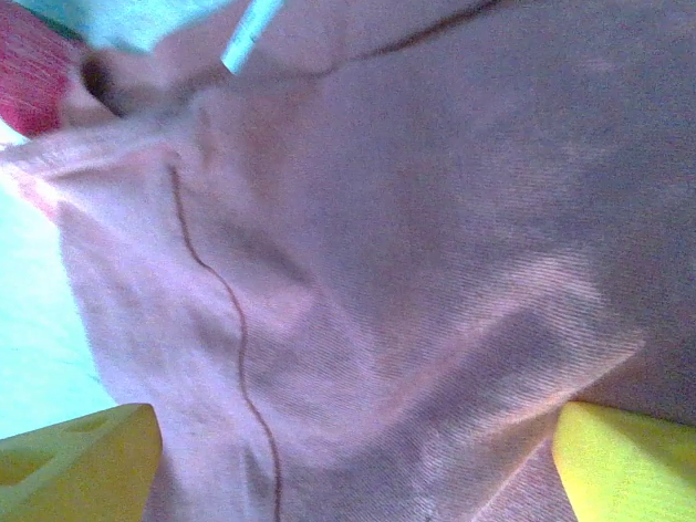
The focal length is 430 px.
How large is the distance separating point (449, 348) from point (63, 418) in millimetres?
200

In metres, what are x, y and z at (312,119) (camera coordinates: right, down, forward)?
(-0.010, -0.039, 0.122)

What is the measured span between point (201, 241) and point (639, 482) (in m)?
0.124

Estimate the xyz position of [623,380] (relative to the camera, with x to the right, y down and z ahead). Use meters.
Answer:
(0.055, 0.024, 0.084)

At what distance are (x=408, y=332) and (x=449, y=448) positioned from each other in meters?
0.028

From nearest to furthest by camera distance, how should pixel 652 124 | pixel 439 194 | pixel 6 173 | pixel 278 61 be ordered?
pixel 652 124 < pixel 439 194 < pixel 278 61 < pixel 6 173

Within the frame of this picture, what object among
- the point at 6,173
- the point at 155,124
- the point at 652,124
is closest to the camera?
the point at 652,124

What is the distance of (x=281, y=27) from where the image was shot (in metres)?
0.125

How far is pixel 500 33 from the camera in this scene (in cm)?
9.7

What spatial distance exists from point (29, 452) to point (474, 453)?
8.6 centimetres

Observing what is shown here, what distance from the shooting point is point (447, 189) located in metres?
0.100

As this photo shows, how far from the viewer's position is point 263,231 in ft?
0.421

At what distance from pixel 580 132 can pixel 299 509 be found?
120 millimetres

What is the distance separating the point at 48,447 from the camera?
72 millimetres

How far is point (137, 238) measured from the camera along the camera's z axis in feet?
0.508

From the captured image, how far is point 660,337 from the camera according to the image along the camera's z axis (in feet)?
0.260

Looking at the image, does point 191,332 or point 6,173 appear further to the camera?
point 6,173

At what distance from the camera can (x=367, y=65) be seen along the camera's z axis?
0.113 m

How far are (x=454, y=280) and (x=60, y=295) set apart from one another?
19.0 cm

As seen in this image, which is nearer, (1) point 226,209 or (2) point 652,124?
(2) point 652,124

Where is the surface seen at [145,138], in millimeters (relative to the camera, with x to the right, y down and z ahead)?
(-70, -42, 150)

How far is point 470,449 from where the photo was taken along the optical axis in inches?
3.76
